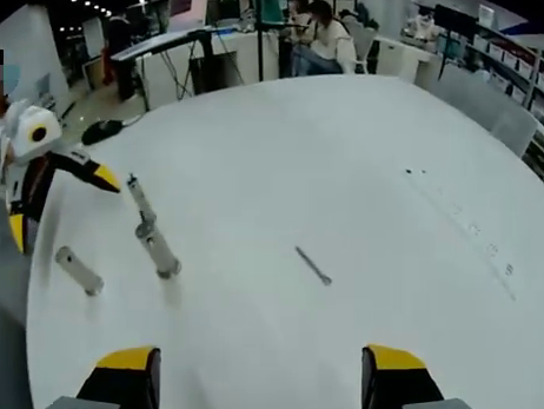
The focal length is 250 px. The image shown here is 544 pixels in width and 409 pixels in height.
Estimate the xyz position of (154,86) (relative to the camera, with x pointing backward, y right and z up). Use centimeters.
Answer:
(-97.5, -52.0, 56.5)

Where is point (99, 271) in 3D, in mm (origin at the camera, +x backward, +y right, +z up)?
(-228, -196, -71)

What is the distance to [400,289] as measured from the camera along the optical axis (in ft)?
0.711

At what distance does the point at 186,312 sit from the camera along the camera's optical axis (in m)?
0.201

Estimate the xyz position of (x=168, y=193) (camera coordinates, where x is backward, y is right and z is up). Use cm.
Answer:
(-31.6, -13.7, 1.7)

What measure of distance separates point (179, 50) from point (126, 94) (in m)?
1.982

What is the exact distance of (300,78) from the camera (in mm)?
689

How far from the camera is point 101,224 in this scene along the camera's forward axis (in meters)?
0.279

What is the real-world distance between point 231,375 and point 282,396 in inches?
1.75

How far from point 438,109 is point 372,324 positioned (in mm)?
746

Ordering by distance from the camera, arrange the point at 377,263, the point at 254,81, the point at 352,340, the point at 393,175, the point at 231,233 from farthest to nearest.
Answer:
1. the point at 254,81
2. the point at 393,175
3. the point at 231,233
4. the point at 377,263
5. the point at 352,340

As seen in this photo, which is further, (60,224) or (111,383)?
(60,224)

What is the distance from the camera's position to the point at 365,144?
40.8 cm

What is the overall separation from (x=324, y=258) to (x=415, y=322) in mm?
114

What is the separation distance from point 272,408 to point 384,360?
0.389 ft

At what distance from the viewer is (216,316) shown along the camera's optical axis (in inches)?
7.86

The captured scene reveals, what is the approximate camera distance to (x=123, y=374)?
0.065 metres

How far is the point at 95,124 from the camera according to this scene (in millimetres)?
469

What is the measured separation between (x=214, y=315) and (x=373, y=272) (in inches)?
6.30

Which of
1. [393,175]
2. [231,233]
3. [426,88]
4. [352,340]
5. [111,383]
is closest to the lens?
[111,383]

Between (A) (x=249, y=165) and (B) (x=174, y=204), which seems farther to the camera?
(A) (x=249, y=165)

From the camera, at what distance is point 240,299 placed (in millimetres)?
212

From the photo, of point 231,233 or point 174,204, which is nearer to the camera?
point 231,233
